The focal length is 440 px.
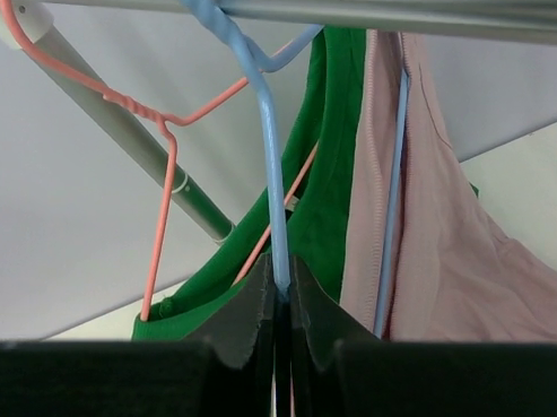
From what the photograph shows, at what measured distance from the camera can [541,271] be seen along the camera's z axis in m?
0.487

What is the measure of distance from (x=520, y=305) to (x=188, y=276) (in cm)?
46.8

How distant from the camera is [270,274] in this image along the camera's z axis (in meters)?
0.126

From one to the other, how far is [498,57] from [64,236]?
553 millimetres

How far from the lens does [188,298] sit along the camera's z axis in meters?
0.289

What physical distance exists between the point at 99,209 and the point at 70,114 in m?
0.146

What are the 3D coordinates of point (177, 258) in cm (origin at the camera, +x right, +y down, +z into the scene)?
(-14.8, 7.3, 65.3)

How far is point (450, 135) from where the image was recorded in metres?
0.572

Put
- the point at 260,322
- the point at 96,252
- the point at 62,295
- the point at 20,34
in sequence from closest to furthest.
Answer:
the point at 260,322, the point at 20,34, the point at 96,252, the point at 62,295

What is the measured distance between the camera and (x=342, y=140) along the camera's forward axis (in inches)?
12.88

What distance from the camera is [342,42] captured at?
0.285 meters

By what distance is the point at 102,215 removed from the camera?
536mm

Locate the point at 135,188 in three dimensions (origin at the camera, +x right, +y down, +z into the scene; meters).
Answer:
(-0.165, -0.023, 0.511)

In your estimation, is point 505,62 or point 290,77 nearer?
point 290,77

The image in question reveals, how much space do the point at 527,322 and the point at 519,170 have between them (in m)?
0.212

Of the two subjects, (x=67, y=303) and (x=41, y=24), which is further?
(x=67, y=303)

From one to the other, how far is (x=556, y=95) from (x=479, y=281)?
271 mm

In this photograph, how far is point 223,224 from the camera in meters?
0.370

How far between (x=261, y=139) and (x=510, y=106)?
0.323 meters

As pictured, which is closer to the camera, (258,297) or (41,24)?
(258,297)

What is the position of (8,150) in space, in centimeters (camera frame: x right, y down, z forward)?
(-26.1, -5.6, 42.8)

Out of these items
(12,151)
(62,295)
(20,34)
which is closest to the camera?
(20,34)

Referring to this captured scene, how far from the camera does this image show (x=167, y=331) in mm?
269
